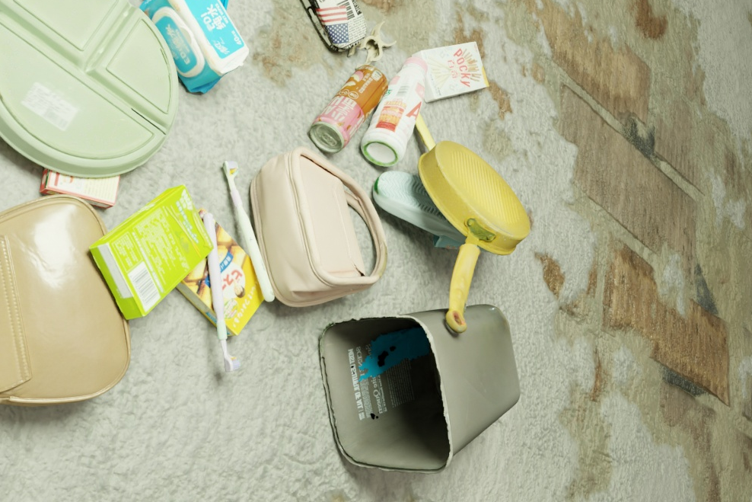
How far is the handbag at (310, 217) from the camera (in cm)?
94.9
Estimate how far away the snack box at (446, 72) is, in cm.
121.1
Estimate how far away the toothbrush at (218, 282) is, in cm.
82.7
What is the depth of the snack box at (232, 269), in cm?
85.6
